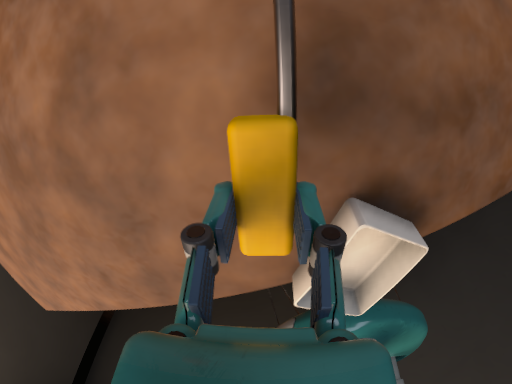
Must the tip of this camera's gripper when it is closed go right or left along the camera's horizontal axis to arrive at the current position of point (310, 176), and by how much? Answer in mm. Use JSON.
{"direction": "right", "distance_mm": 44}

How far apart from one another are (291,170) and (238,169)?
0.03 m

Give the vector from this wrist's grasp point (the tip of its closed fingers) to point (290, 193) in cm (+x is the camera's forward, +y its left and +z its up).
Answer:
(-1.0, -1.3, 1.1)

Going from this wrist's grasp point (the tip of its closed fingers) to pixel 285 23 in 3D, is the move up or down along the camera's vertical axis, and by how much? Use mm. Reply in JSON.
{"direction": "up", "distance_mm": 88}

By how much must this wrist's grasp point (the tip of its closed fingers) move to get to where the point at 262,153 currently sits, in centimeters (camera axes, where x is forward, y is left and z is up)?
(-2.2, 0.2, 3.0)

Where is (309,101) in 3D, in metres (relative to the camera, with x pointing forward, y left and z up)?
(0.176, -0.042, 0.071)

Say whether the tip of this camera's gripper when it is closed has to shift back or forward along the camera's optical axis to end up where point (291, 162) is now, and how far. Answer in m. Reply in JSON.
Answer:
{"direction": "back", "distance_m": 0.020}

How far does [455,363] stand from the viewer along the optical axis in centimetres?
62.3

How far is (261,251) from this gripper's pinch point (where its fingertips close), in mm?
29

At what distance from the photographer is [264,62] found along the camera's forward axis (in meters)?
0.16

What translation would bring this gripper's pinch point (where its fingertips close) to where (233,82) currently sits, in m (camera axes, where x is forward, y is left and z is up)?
(0.035, 0.023, 0.096)

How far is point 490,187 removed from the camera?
0.20 metres

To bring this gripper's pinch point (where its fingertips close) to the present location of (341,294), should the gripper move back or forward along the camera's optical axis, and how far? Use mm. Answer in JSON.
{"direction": "back", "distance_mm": 54}

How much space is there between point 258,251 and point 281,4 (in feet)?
0.45

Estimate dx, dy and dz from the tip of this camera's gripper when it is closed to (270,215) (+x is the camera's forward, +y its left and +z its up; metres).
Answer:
(-0.003, -0.003, -0.001)

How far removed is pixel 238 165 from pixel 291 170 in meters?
0.03

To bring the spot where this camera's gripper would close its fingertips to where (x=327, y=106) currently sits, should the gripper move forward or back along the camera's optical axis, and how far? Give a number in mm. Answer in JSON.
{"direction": "forward", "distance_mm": 41}

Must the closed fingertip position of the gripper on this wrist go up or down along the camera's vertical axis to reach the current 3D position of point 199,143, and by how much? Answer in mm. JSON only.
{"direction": "up", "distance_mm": 53}

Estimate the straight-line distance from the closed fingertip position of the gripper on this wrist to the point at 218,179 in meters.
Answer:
0.09

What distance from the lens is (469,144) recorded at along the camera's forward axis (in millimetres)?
178
